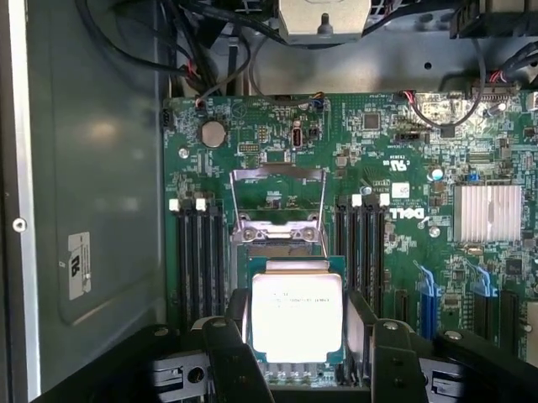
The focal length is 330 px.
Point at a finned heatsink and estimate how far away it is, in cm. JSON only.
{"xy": [487, 214], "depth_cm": 23.9}
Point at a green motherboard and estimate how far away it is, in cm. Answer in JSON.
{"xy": [403, 143], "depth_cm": 25.0}
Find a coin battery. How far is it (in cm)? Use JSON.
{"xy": [212, 133], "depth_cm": 25.3}
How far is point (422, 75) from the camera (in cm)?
26.1
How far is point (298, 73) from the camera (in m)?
0.266
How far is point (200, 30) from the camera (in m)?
0.257
